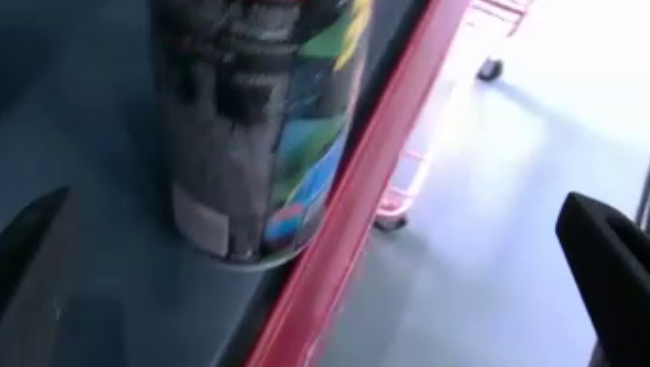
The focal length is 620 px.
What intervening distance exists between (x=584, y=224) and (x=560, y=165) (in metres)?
1.500

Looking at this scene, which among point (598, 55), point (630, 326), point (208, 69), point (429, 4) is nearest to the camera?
point (630, 326)

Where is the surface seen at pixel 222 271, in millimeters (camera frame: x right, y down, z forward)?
(-41, 35, 243)

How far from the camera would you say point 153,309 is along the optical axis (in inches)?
9.07

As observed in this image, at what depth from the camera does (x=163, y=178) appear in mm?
260

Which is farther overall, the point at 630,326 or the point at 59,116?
the point at 59,116

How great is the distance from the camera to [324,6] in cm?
13.6

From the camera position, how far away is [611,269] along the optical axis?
115mm

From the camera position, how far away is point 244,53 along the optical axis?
0.467 feet

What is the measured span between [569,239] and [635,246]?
0.051 feet

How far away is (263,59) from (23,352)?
0.083 metres

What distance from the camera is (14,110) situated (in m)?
0.266

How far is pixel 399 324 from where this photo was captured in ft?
4.185

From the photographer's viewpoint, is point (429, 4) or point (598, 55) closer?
point (429, 4)

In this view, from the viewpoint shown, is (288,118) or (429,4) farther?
(429,4)

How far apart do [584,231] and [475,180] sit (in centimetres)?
138.2

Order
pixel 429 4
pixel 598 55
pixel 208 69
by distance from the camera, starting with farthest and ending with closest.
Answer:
pixel 598 55, pixel 429 4, pixel 208 69

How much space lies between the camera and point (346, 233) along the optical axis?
11.14 inches

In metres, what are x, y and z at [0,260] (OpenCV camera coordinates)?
(-0.053, 0.012, 0.097)

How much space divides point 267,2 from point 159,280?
0.139 metres

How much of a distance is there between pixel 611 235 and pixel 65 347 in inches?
7.32

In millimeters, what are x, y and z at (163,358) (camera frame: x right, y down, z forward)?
(-60, 65, 221)

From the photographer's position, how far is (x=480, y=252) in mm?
1388
